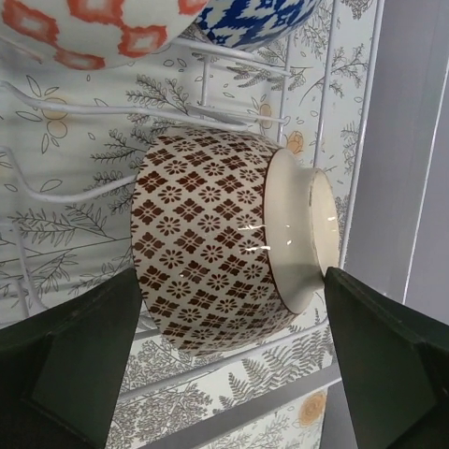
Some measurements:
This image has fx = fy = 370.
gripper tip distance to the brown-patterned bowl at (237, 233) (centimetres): 2.3
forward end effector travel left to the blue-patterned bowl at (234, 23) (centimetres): 7.9
